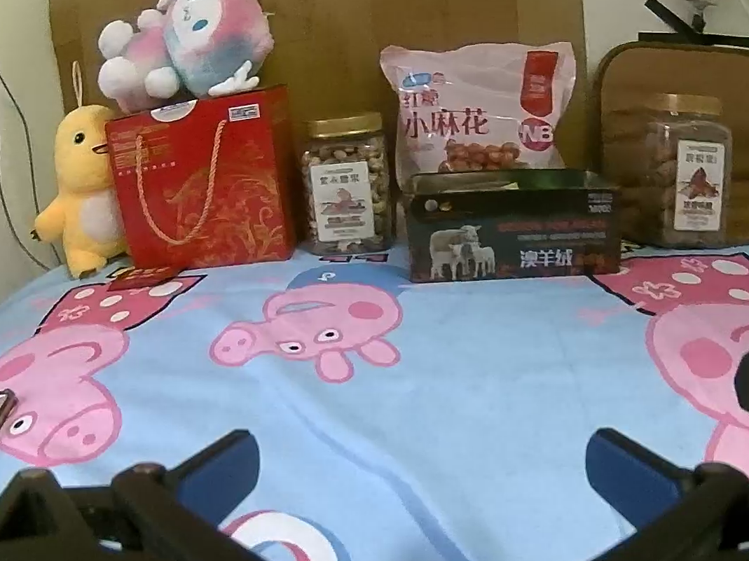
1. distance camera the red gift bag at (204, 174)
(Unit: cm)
52.8 cm
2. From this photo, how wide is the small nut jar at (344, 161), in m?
0.094 m
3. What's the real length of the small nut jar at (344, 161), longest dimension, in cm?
15.0 cm
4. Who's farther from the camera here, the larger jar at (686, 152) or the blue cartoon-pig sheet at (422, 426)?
the larger jar
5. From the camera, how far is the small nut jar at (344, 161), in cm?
54.4 cm
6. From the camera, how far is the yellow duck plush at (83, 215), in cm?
55.0 cm
